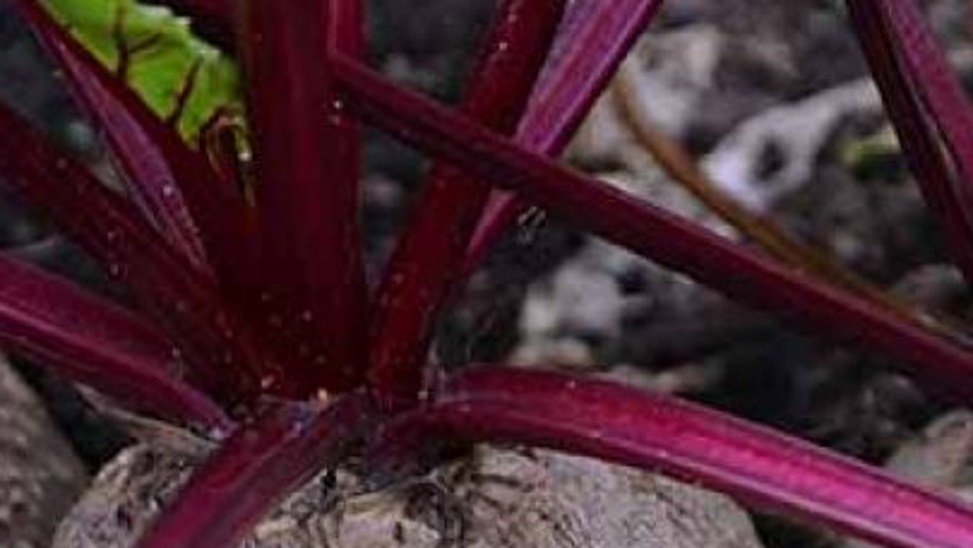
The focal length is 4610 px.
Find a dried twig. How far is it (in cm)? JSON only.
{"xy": [743, 212], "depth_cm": 63.2}
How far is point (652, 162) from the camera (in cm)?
71.0
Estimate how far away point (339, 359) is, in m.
0.527
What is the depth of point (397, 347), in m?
0.528
